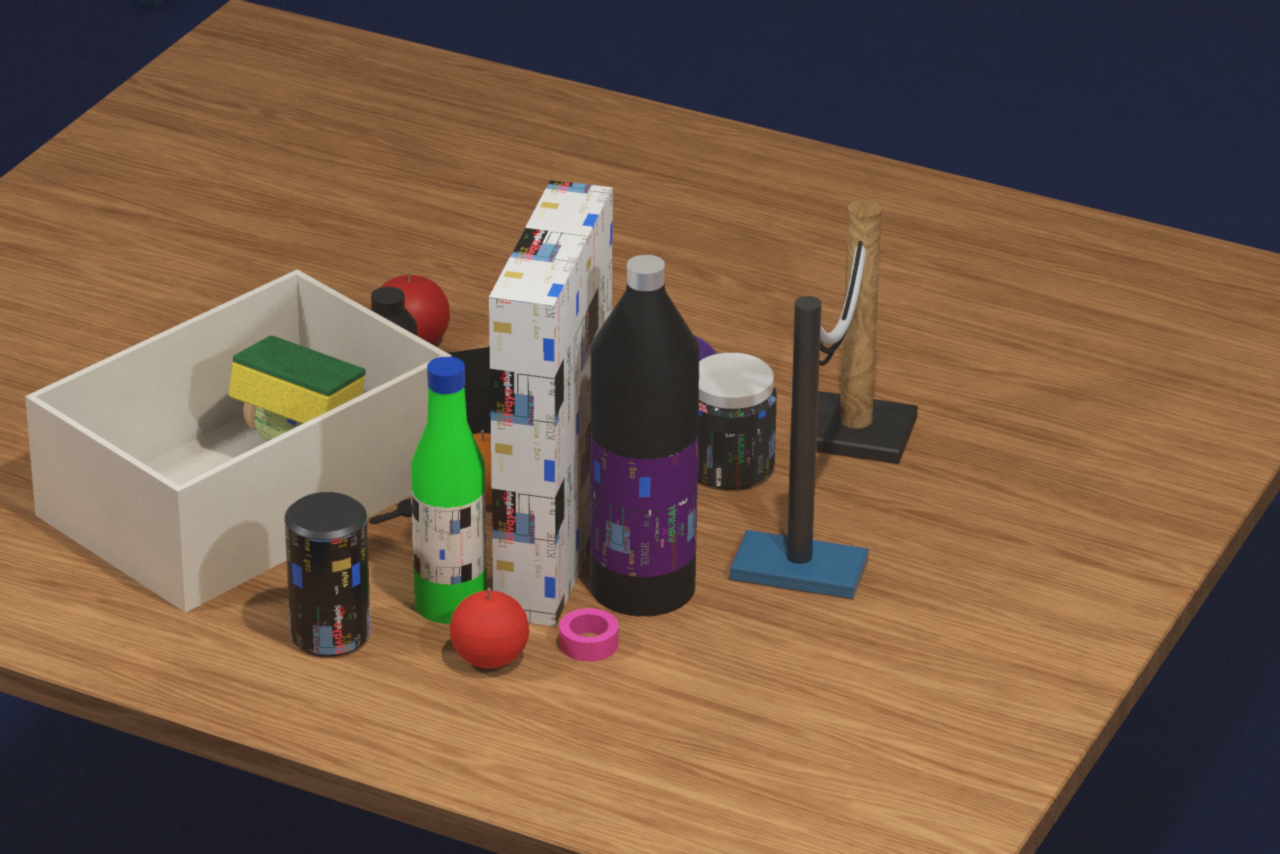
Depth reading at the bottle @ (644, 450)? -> 335 cm
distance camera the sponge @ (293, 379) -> 353 cm
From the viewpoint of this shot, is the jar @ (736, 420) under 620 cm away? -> yep
